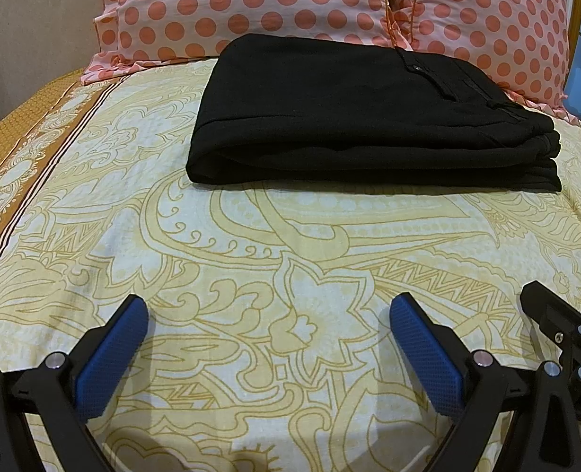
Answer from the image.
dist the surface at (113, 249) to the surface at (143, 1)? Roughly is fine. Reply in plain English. approx 14 inches
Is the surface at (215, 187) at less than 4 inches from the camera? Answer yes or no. No
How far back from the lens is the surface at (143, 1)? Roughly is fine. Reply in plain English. Close to 10 inches.
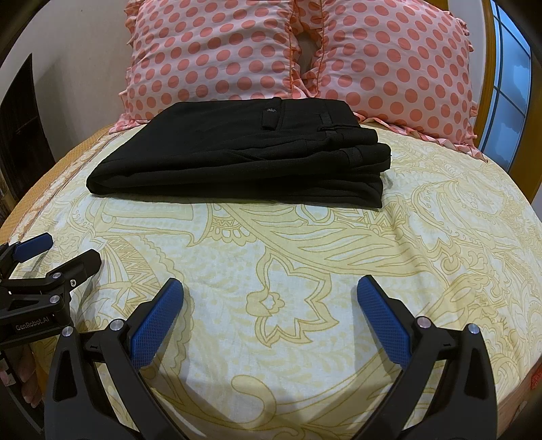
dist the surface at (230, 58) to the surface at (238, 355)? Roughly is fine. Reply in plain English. approx 17 inches
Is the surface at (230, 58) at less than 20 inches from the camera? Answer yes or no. Yes
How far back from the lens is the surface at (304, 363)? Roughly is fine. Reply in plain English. Close to 3 inches.
